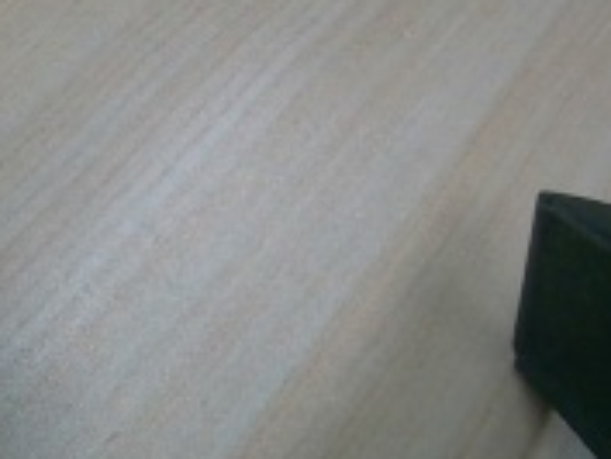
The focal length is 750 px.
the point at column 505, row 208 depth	123 mm
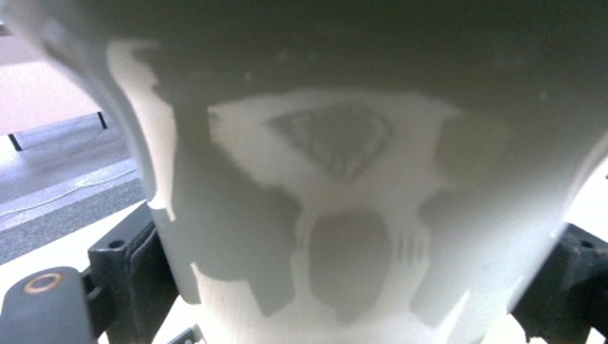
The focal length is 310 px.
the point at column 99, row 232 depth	313 mm
